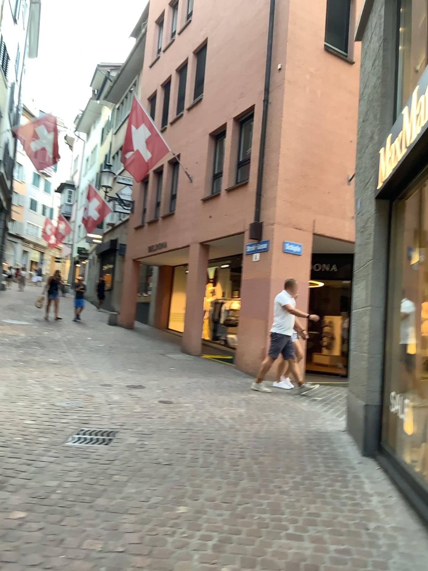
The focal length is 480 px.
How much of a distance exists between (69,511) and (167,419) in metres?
2.13

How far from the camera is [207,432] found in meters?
4.52

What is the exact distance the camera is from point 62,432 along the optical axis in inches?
166

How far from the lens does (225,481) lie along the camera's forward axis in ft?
11.0

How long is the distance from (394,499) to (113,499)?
1.85 meters

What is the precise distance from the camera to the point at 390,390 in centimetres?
432

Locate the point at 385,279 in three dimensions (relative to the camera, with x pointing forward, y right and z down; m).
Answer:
(4.43, 1.61, 0.00)

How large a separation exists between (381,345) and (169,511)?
8.29ft

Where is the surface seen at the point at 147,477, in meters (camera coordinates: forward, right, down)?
(3.34, -0.46, 1.39)

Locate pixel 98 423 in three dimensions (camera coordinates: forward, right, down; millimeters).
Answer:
(4555, -1102, 1383)

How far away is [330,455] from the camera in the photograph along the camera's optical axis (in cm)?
413

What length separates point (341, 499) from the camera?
3162 mm

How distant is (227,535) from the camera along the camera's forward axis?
2.60 meters

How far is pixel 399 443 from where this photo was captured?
3.97m

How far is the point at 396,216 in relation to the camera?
4.50 m
